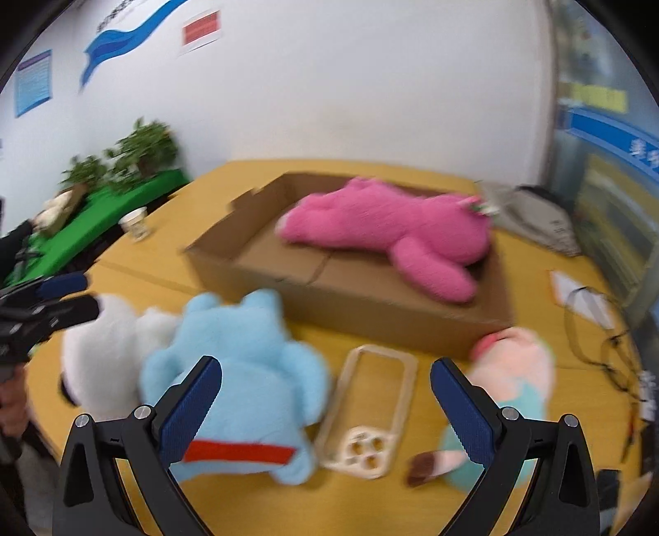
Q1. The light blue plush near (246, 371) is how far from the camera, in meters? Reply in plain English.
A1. Relative to the camera, the light blue plush near (246, 371) sits at a depth of 0.194 meters.

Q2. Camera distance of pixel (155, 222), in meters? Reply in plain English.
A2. Pixel (155, 222) sits 0.617 meters from the camera.

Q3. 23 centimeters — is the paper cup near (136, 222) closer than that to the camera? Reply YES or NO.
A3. NO

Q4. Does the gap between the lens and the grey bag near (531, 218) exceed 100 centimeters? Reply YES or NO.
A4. NO

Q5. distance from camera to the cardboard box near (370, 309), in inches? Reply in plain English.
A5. The cardboard box near (370, 309) sits 10.6 inches from the camera.

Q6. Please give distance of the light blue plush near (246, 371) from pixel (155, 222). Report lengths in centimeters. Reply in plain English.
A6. As the crow flies, the light blue plush near (246, 371) to pixel (155, 222) is 66.8 centimeters.

